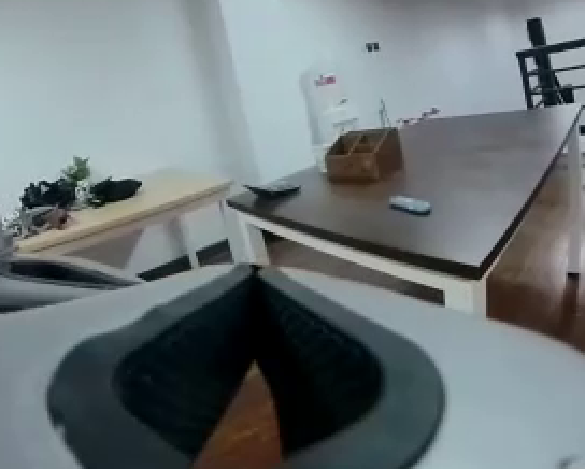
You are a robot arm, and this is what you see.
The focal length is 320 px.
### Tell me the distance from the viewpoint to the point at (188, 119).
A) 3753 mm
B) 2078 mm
B

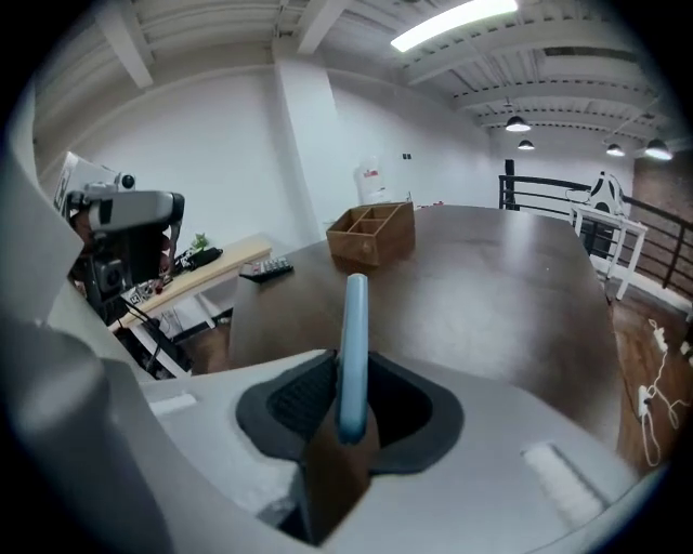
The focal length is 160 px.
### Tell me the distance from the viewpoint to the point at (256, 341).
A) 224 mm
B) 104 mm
A

